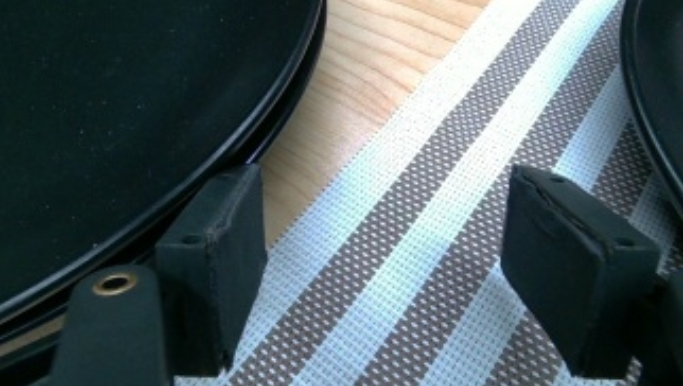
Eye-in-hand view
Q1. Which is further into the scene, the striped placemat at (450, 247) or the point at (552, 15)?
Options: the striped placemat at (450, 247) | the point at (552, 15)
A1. the point at (552, 15)

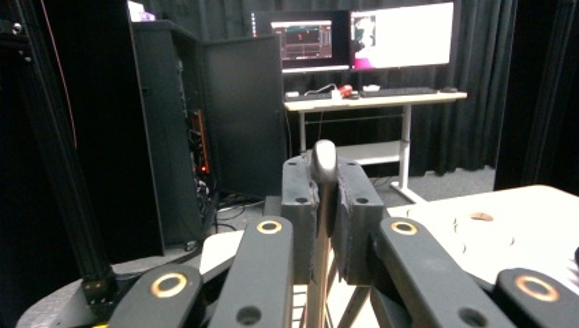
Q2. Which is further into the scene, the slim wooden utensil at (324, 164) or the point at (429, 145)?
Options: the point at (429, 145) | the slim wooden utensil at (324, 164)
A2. the point at (429, 145)

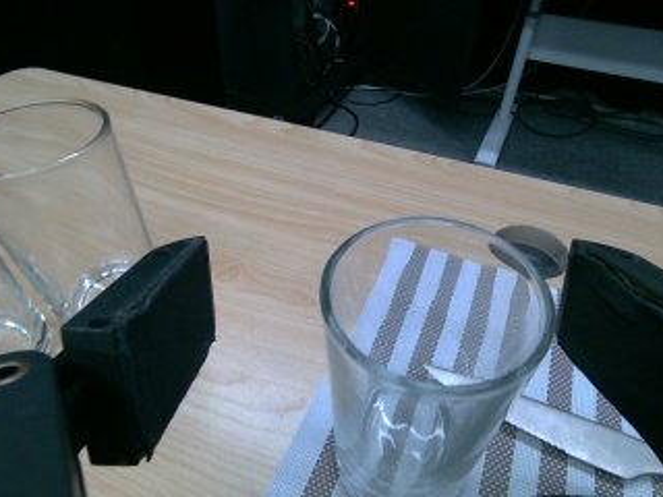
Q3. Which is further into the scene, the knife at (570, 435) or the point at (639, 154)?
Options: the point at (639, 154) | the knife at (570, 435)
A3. the point at (639, 154)

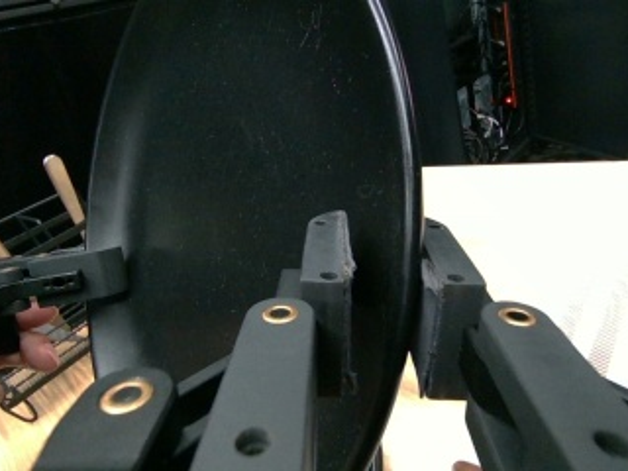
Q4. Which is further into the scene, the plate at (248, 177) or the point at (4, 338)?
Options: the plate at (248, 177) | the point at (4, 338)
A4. the point at (4, 338)

